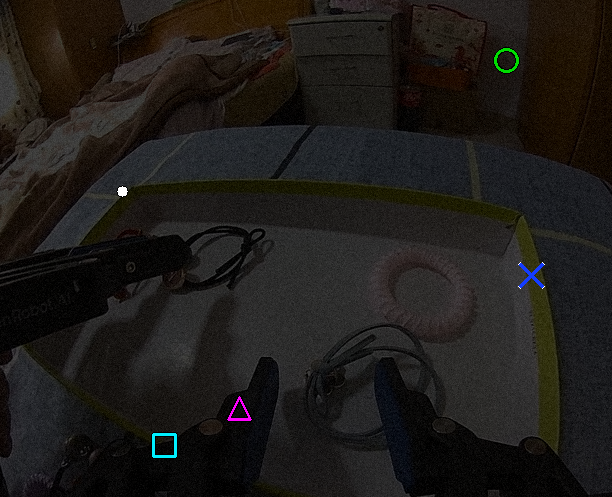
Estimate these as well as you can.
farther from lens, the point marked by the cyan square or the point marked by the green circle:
point marked by the green circle
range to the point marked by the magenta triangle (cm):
8.2
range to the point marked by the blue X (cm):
11.9
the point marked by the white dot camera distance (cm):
29.6
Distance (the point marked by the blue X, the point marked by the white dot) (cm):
36.0
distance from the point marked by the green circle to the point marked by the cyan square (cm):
176.1
